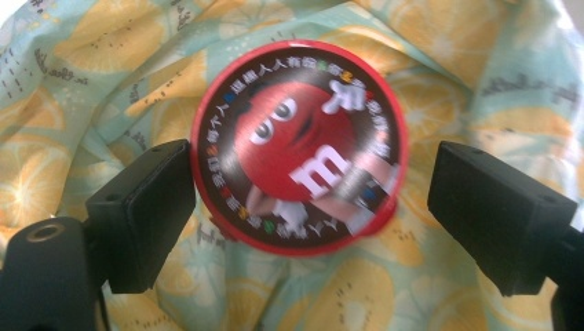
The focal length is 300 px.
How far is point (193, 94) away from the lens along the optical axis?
13.3 cm

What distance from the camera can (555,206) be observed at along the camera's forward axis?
6.3 cm

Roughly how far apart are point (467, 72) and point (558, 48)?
32 millimetres

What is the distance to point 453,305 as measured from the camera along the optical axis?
0.135 metres

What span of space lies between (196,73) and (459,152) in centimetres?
10.6

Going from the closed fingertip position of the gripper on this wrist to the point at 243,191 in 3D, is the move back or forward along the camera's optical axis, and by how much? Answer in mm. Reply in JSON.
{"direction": "back", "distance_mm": 26}

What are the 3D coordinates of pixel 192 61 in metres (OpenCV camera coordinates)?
(-0.044, -0.046, 0.131)

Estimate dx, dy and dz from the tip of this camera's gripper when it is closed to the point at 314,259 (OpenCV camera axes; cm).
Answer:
(0.1, 4.2, 2.8)

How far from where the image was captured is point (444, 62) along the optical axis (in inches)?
5.17

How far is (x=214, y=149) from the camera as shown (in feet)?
0.263

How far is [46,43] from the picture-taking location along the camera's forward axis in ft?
0.335

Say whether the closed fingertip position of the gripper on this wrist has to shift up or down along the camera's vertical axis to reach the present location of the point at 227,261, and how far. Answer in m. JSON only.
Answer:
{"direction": "down", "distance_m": 0.043}

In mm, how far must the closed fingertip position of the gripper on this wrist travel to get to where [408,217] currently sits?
60

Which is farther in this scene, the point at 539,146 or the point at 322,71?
the point at 539,146

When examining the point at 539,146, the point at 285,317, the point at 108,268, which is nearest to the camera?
the point at 108,268

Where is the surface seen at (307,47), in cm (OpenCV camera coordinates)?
(0.4, -3.2, 8.1)

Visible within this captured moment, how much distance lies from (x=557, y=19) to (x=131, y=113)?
6.63 inches

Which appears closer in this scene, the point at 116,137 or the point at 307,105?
the point at 307,105

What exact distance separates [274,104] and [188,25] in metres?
0.092

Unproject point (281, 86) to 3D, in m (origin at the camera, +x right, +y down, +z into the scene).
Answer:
(-0.003, -0.021, 0.080)

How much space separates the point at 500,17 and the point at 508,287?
102 mm

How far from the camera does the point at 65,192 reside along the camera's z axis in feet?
0.446

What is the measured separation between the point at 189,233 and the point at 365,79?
103 mm

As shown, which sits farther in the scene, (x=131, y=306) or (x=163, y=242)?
(x=131, y=306)

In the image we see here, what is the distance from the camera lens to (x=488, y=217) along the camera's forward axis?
0.252 feet

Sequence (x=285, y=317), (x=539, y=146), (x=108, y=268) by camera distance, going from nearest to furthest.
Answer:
(x=108, y=268) < (x=539, y=146) < (x=285, y=317)

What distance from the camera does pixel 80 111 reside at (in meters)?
0.136
